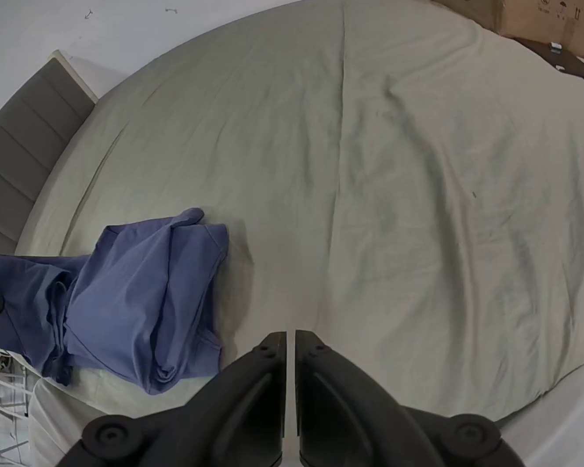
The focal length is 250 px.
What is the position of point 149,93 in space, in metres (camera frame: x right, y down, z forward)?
(-0.387, -0.380, 0.537)

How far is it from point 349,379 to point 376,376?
0.336 ft

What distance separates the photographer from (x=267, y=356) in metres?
0.086

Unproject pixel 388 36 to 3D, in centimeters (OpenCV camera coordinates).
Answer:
(18.5, -37.4, 35.6)

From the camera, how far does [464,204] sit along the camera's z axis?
7.24 inches

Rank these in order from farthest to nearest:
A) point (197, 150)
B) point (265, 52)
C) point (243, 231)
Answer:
point (265, 52) → point (197, 150) → point (243, 231)

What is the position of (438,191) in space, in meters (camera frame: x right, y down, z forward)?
(0.130, -0.037, 0.195)

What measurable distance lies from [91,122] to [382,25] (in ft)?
3.253

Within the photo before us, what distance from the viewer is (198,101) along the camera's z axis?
0.396 m

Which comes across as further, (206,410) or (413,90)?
(413,90)

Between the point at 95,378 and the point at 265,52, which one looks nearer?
the point at 95,378

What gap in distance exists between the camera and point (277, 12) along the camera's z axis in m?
0.618

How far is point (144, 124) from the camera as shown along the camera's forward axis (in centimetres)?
43.2

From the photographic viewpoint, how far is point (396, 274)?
0.580ft

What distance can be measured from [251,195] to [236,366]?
0.193 meters

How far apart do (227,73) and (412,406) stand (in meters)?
0.574

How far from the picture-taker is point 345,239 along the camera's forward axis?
0.201m

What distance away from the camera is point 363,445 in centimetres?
4.6

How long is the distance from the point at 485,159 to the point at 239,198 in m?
0.259

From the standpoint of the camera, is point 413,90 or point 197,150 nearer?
point 413,90

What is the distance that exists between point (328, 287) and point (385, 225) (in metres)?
0.069

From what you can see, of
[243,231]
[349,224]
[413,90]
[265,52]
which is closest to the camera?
[349,224]

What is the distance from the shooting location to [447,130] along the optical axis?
0.223 metres
